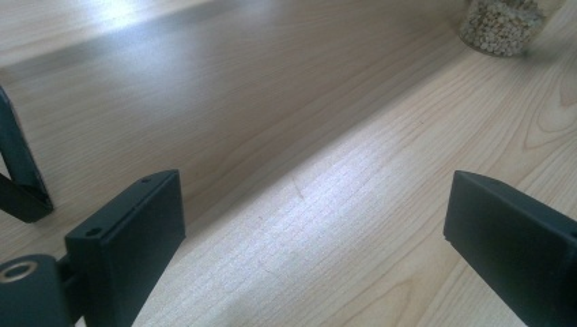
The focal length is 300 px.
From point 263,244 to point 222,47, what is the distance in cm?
19.4

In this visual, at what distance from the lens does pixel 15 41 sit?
0.872 feet

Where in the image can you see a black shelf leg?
(21, 169)

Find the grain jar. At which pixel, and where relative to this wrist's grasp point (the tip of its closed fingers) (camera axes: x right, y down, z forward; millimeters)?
[502, 26], offset (177, -127, 141)

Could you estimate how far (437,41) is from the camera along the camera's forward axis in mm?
285

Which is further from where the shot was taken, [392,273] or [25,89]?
[25,89]

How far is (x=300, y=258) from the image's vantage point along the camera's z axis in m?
0.155

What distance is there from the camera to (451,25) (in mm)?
306

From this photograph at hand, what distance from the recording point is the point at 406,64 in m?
0.261

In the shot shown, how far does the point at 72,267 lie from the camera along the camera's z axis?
0.201ft

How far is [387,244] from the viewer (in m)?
0.160

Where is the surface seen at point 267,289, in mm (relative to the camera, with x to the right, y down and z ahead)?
(-10, 62, 145)

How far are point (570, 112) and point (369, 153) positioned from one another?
172 mm

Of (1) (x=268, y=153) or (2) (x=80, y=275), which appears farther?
(1) (x=268, y=153)

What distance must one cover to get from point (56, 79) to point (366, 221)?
262 millimetres

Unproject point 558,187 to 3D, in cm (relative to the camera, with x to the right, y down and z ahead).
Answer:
(17.2, 1.5, 18.6)

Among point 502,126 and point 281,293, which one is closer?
point 281,293

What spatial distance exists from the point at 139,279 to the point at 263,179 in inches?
4.52

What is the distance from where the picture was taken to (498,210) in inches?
2.76
